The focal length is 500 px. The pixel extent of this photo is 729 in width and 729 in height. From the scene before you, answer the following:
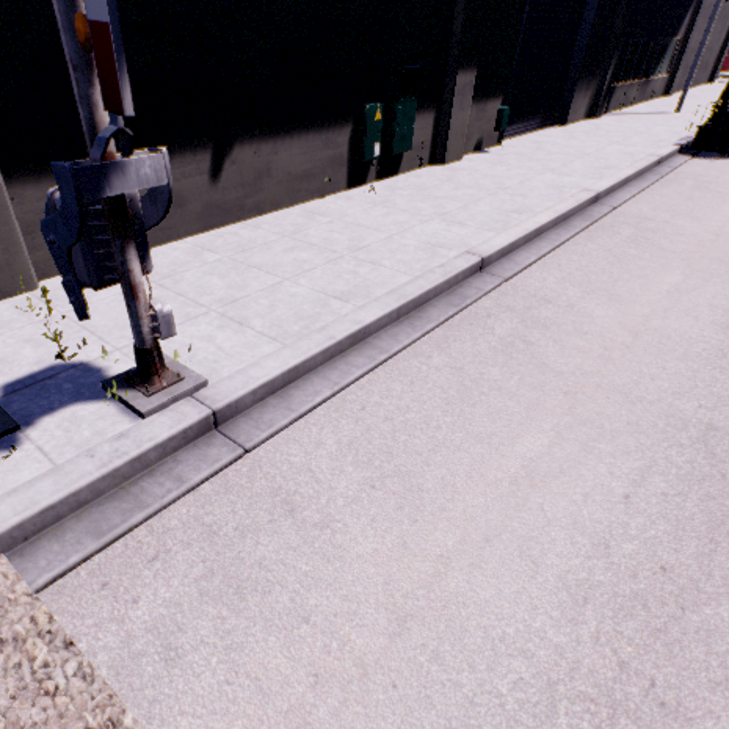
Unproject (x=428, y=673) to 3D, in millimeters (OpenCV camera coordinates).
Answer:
(362, 1766, 2772)

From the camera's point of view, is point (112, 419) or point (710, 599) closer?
point (710, 599)

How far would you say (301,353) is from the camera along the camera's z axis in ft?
16.8

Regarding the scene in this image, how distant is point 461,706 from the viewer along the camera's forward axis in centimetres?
264

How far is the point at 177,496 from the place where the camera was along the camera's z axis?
3.69 m

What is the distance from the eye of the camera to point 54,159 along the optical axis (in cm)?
608

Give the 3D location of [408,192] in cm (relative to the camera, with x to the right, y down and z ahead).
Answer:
(85, -353, 1091)

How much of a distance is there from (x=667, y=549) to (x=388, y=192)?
882cm

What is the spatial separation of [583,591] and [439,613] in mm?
987

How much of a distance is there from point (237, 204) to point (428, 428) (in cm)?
586

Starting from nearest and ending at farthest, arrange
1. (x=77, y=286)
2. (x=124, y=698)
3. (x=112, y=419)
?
(x=124, y=698) < (x=77, y=286) < (x=112, y=419)

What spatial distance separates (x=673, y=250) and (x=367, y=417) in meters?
7.17

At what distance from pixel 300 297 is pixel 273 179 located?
3782 mm

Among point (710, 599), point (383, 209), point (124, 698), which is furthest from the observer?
point (383, 209)

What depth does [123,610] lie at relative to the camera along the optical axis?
9.52 feet

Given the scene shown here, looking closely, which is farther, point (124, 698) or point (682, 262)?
point (682, 262)

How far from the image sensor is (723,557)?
3.67 meters

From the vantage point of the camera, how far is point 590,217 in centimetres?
1045

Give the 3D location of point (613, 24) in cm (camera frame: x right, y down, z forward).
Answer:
(842, -1158, 1936)

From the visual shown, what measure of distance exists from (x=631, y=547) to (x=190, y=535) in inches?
124

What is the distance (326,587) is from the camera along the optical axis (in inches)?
125

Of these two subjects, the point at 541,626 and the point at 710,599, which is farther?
the point at 710,599

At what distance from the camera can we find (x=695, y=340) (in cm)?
643
